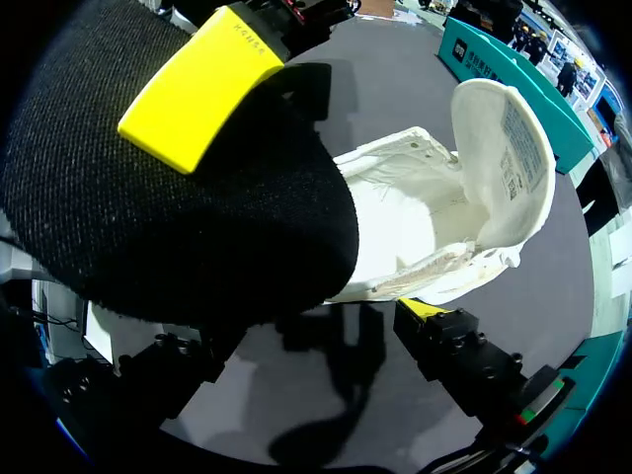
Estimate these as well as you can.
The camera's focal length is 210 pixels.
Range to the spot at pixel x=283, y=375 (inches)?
6.2 in
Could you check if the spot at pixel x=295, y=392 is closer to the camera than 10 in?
yes
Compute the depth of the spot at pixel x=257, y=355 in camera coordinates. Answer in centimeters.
16.5 cm
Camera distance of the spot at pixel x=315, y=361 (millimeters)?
161 mm
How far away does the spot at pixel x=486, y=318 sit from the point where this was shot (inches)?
6.3 in
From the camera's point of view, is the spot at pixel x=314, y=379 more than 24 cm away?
no
